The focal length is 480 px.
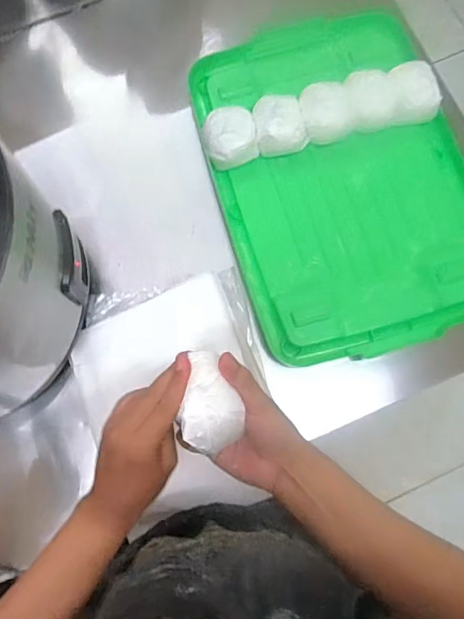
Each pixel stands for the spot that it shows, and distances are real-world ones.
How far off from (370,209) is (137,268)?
0.377 metres

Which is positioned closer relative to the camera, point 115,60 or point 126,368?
point 126,368

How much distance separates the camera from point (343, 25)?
0.835 metres

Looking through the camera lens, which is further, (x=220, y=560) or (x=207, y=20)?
(x=207, y=20)

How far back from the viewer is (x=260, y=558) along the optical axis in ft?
1.360

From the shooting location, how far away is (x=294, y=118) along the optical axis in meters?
0.737

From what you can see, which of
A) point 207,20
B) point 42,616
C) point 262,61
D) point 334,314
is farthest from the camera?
point 207,20

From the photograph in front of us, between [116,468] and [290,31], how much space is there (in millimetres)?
754

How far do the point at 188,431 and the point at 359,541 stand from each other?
0.603 ft

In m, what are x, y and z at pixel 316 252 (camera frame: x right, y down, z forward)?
(0.127, -0.087, 0.745)

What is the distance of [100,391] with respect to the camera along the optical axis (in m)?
0.699

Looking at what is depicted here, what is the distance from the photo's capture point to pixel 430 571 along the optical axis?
41.4 cm

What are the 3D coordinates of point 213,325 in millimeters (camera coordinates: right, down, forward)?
(-29, 25, 718)

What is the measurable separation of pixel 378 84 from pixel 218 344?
470mm

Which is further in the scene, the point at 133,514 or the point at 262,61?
the point at 262,61

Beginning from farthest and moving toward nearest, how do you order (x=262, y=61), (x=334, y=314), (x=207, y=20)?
(x=207, y=20) → (x=262, y=61) → (x=334, y=314)

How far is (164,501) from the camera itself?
2.104 feet

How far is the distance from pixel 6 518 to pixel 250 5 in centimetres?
104.0

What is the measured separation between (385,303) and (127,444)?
0.443 meters

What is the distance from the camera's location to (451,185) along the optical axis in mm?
773

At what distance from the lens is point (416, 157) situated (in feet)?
2.581

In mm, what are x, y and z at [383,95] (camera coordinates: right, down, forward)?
(229, -323, 747)

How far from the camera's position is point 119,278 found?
0.742m
